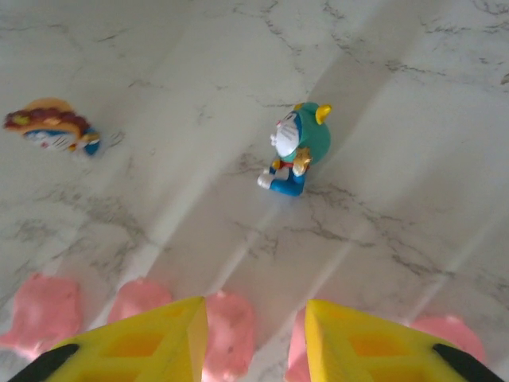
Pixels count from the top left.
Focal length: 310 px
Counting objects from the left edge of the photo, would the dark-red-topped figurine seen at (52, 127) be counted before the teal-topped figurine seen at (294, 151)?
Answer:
yes
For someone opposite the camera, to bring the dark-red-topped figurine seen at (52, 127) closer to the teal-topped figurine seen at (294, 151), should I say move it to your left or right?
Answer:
left
